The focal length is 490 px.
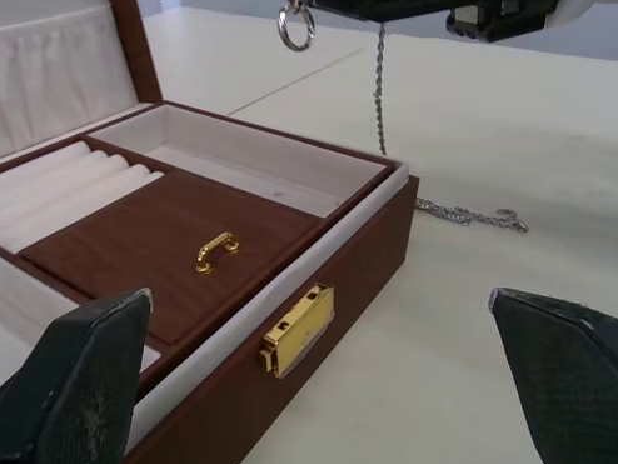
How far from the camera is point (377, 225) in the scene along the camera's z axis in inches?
8.39

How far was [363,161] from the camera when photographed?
241mm

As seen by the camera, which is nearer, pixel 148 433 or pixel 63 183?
pixel 148 433

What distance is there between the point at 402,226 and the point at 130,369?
7.04 inches

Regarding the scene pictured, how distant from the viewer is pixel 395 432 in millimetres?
181

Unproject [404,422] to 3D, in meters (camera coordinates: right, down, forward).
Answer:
(0.036, 0.071, 0.185)

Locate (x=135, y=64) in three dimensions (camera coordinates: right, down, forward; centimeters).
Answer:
(-10.8, -10.4, 30.6)

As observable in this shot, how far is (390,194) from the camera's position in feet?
0.74

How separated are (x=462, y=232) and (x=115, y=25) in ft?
0.79

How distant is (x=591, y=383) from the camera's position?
0.233 ft

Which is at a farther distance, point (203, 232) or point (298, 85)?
point (298, 85)

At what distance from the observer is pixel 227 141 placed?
0.28m

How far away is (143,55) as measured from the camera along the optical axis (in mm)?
304

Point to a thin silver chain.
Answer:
(379, 78)

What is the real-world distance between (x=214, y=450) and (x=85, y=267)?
73 millimetres

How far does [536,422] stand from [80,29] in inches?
11.59

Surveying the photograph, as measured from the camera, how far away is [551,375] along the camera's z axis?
3.19 inches

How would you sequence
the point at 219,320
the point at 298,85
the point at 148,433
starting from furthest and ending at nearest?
1. the point at 298,85
2. the point at 219,320
3. the point at 148,433
